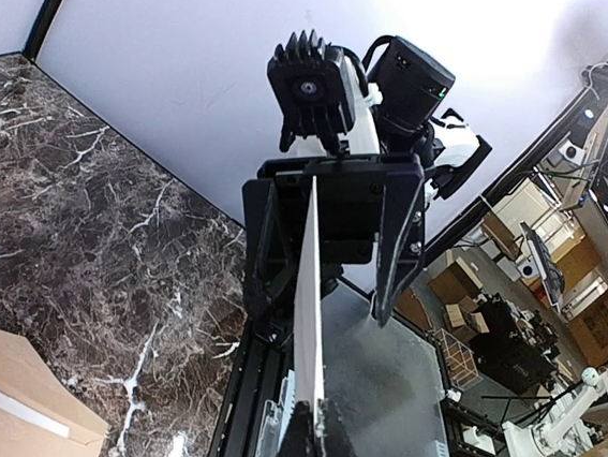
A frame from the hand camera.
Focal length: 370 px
3D dist the spot at pixel (x=484, y=353) to the spot at pixel (x=23, y=399) (cm) = 367.4
3D dist the spot at pixel (x=344, y=244) to the spot at pixel (x=293, y=131) (cm) = 8.0
3D dist the spot at pixel (x=538, y=403) to the spot at pixel (x=527, y=393) (cm) = 19.9
range to the spot at pixel (x=23, y=399) (cm) = 24.9
deeper of the spot at pixel (x=344, y=244) and the spot at pixel (x=538, y=403) = spot at pixel (x=538, y=403)
the spot at pixel (x=540, y=137) or the spot at pixel (x=527, y=393) farther away = spot at pixel (x=527, y=393)
the spot at pixel (x=484, y=353) depth from viewpoint (cm) = 314.2
camera-to-spot at pixel (x=293, y=131) distance (cm) = 19.8
